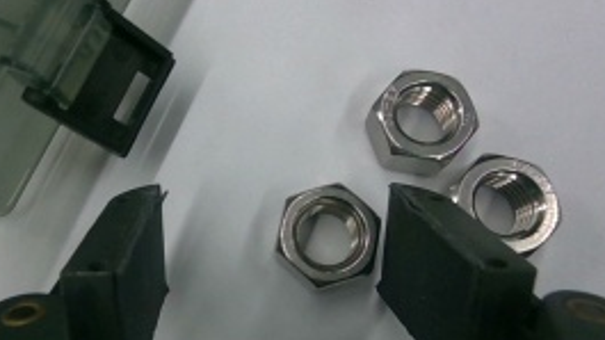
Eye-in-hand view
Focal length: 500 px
(1) Do you know how wide the small metal nut located at (430, 90) is?
Solution: Around 0.8 inches across.
(2) Camera-to-small metal nut located at (430, 90) range?
Solution: I'd estimate 4.4 inches.
